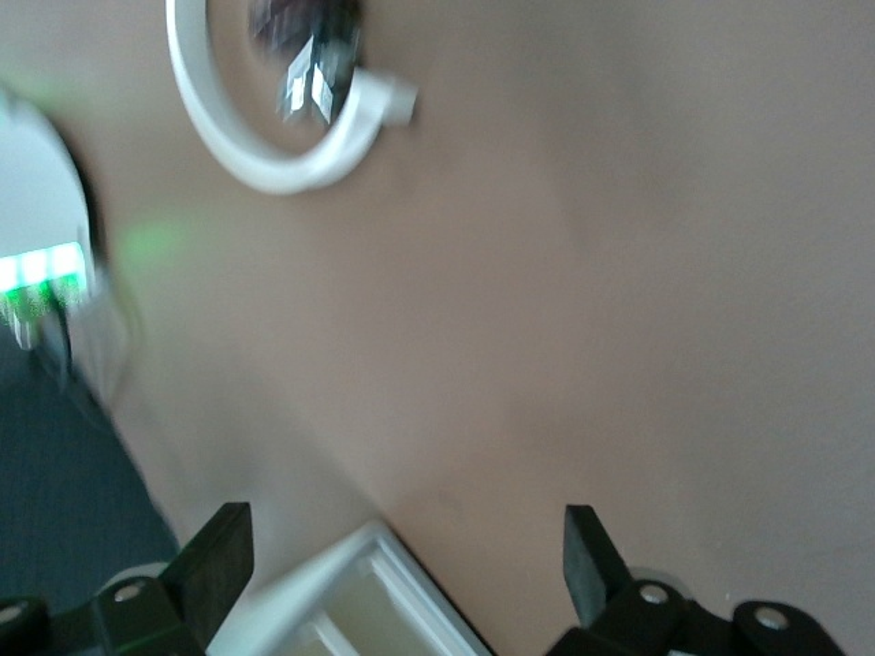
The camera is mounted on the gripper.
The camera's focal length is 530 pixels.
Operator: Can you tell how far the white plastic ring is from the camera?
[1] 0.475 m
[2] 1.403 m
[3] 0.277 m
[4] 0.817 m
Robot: [3]
